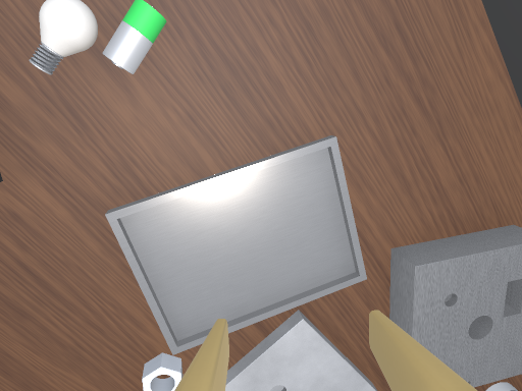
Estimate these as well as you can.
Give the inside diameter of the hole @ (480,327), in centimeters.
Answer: 3.2
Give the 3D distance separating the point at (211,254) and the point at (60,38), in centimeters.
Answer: 21.7
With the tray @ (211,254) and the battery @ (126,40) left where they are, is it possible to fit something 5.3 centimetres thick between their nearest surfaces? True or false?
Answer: true
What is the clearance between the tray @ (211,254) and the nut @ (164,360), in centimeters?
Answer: 1.0
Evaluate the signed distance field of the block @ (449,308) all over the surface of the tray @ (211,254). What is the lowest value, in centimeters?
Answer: 3.6
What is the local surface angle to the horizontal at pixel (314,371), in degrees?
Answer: 0
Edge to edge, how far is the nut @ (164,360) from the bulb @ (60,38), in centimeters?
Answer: 28.4
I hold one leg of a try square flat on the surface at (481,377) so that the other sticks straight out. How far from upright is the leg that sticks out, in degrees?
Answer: 0
